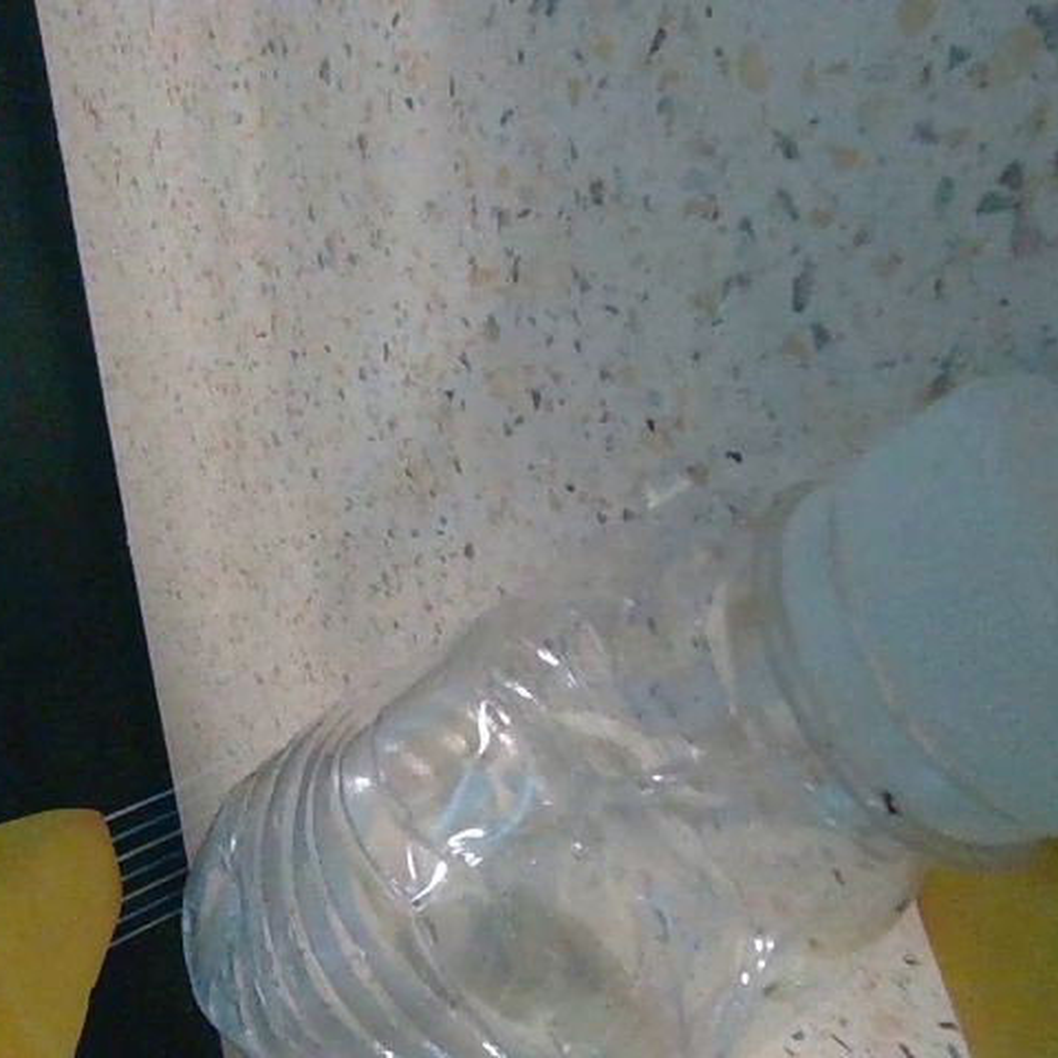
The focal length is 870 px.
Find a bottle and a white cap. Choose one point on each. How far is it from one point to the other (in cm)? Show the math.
Bottle: pixel (611, 836), depth ≈ 10.9 cm
White cap: pixel (997, 578), depth ≈ 6.5 cm
Difference in the image plane ≈ 4.2 cm
Depth difference = 10.9 − 6.5 = 4.4 cm
Straight-line distance = √(difference in the image plane² + depth difference²) = √(4.2² + 4.4²) = 6.1 cm
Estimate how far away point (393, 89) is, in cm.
12.9
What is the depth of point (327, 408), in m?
0.176
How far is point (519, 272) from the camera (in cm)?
11.9
